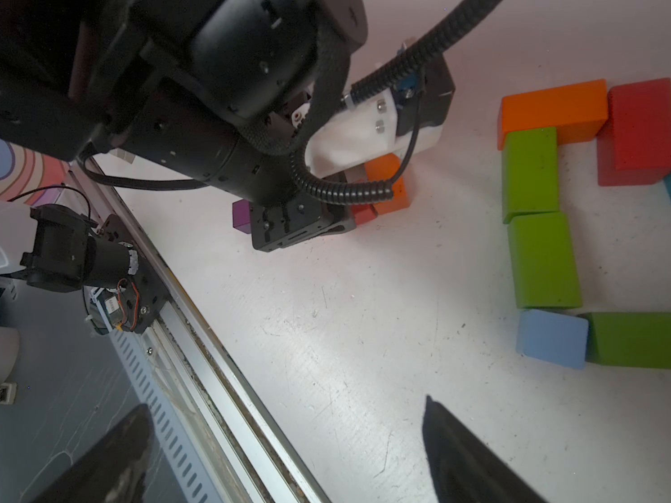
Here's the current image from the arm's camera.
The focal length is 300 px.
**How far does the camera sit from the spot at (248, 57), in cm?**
10.8 centimetres

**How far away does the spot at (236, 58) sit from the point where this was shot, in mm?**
107 millimetres

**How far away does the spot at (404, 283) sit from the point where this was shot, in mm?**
292 millimetres

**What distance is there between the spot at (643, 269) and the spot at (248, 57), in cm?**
28.8 centimetres

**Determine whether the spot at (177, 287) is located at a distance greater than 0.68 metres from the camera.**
no

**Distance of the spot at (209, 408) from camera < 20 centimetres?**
no

